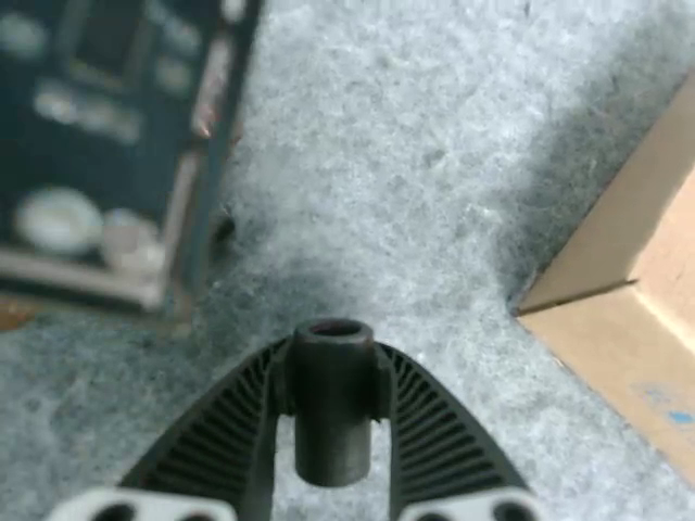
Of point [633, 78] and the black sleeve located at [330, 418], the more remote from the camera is point [633, 78].
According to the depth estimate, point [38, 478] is 0.120 metres from the camera.
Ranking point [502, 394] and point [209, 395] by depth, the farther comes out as point [502, 394].
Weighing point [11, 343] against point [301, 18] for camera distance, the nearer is point [11, 343].
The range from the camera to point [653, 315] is 0.113 metres.
